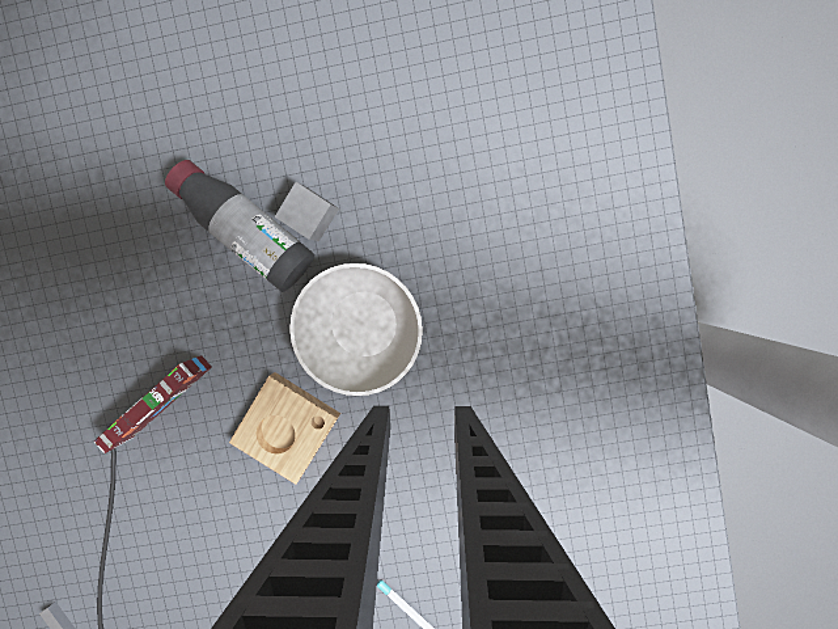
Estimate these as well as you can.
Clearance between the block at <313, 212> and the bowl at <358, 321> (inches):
1.2
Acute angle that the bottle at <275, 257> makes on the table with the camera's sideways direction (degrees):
40
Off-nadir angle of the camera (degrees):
7
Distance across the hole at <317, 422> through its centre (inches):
0.5
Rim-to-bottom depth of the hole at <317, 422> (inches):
0.4
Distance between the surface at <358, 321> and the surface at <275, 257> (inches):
3.5
